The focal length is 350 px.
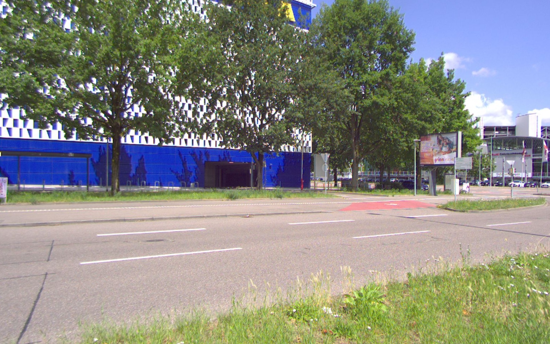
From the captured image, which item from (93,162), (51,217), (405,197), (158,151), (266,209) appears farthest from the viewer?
(158,151)

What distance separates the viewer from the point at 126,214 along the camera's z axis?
12974 mm

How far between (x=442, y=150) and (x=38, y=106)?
29769mm

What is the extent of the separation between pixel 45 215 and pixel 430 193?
93.4 ft

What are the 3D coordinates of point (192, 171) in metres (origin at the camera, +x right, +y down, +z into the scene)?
(-9.25, -0.05, 39.05)

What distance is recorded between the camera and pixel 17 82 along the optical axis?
1716cm

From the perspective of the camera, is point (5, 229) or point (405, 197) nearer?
point (5, 229)

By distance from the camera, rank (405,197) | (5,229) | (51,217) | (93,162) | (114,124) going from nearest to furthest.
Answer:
(5,229), (51,217), (114,124), (405,197), (93,162)

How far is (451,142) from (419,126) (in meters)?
5.39

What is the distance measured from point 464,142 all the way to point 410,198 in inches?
760

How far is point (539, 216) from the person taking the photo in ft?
49.3

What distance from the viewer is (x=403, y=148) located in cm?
3890

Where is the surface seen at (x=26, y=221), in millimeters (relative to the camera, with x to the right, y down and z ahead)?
(-8000, 1525, 11051)

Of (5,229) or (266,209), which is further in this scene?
(266,209)

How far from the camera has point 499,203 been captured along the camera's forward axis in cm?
1993

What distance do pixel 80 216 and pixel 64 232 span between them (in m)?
3.19

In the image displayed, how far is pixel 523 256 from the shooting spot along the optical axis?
18.0 ft

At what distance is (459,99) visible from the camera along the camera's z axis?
39825 millimetres

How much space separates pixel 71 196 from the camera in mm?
17363

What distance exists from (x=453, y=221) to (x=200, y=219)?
8.86m

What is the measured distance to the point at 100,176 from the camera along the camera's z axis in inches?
1320

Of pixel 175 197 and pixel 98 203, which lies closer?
pixel 98 203

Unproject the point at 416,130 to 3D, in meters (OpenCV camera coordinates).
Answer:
(14.70, -4.17, 36.64)
